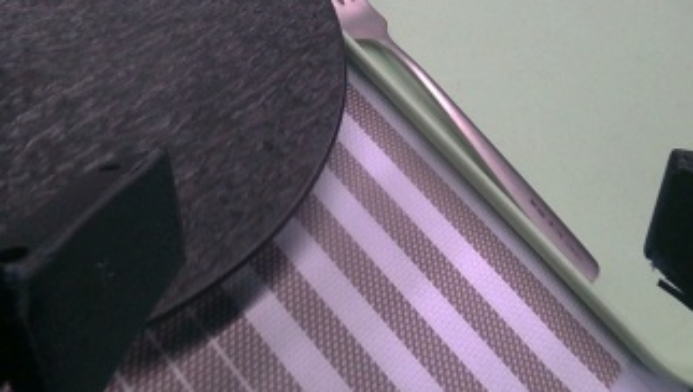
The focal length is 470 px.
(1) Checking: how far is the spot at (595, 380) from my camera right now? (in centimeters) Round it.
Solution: ~16 cm
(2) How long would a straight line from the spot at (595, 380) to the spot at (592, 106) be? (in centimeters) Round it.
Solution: ~12 cm
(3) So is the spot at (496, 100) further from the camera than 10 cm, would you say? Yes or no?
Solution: yes
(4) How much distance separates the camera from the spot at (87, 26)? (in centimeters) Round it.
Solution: ~18 cm
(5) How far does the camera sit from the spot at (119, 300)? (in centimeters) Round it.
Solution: ~7 cm
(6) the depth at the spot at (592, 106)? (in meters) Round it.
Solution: ~0.21 m
